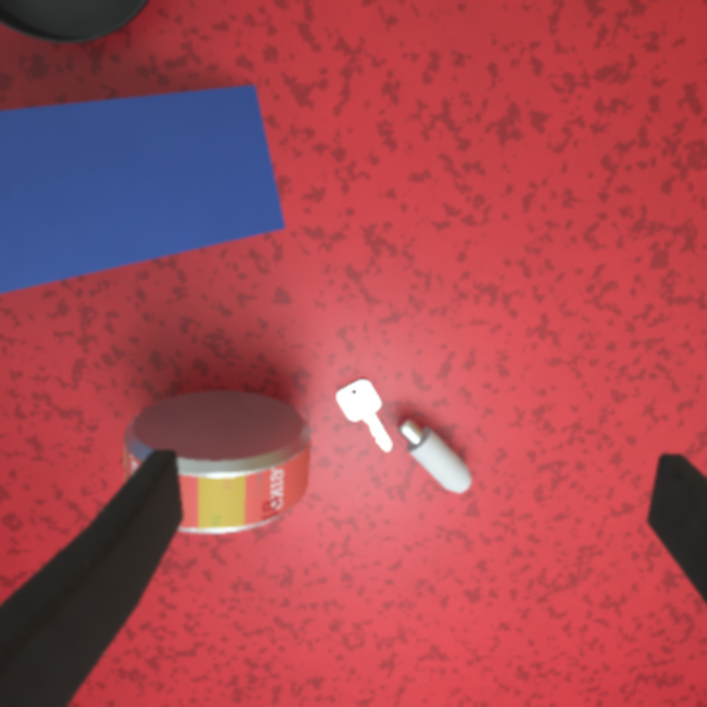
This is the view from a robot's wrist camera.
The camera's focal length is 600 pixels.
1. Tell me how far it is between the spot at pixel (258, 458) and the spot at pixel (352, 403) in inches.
3.3
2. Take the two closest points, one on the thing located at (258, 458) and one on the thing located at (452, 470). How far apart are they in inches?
2.0
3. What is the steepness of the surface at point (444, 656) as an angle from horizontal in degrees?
0
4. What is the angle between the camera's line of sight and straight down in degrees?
18
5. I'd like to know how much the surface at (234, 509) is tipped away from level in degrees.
17
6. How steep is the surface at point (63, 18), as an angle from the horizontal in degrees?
0
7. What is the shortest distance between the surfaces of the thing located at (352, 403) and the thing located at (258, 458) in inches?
1.0
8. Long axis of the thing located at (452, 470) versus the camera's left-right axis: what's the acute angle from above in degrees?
47
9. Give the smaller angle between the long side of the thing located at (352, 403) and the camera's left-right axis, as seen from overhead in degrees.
62
